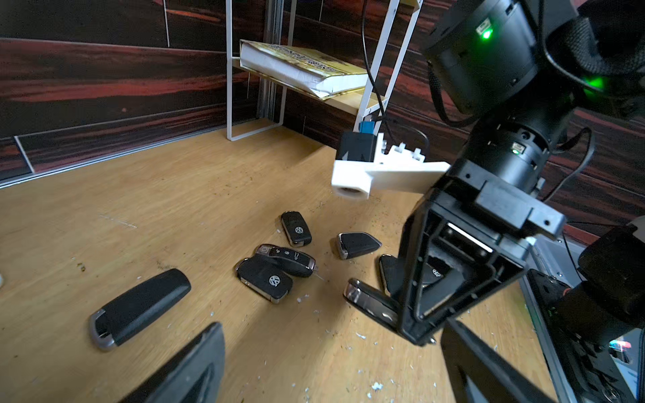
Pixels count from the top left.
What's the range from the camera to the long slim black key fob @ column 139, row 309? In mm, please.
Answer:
207 mm.
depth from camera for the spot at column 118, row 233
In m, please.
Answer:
0.280 m.
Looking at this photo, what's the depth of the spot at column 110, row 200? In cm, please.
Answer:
31.6 cm.
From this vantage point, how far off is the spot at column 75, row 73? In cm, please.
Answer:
33.5 cm.
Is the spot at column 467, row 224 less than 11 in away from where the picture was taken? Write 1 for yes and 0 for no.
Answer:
1
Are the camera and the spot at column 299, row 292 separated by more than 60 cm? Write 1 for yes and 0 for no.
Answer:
0
